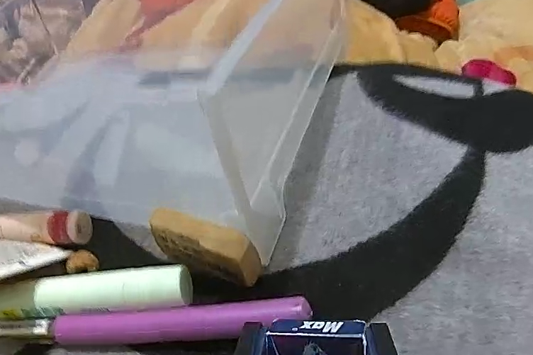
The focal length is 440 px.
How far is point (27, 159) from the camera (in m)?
0.16
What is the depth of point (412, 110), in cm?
19.5
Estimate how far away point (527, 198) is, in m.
0.17
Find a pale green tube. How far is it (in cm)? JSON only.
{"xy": [85, 295], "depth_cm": 14.8}
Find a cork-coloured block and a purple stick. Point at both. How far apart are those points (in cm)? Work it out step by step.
Cork-coloured block: pixel (205, 249), depth ≈ 14.4 cm
Purple stick: pixel (184, 317), depth ≈ 14.2 cm
Offset in the image plane ≈ 2.4 cm
Depth offset = 14.4 - 14.2 = 0.2 cm
Total distance = √(offset in the image plane² + depth offset²) = √(2.4² + 0.2²) = 2.4 cm
